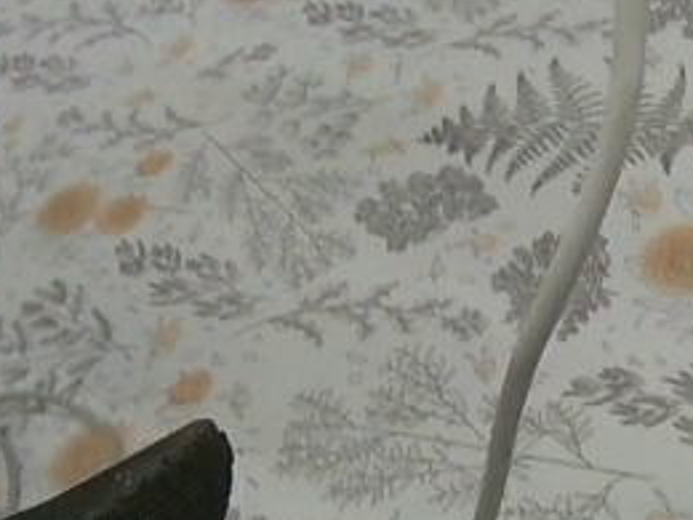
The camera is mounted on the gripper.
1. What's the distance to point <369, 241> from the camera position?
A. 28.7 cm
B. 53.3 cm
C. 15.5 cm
B. 53.3 cm
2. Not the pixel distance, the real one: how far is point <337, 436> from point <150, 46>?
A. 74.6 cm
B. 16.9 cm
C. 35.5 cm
C. 35.5 cm
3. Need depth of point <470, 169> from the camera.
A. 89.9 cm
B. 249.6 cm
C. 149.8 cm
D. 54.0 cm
D. 54.0 cm
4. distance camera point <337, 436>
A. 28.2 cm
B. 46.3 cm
B. 46.3 cm
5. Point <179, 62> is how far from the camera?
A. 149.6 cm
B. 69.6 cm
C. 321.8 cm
B. 69.6 cm
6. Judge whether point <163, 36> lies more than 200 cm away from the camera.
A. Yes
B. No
B. No
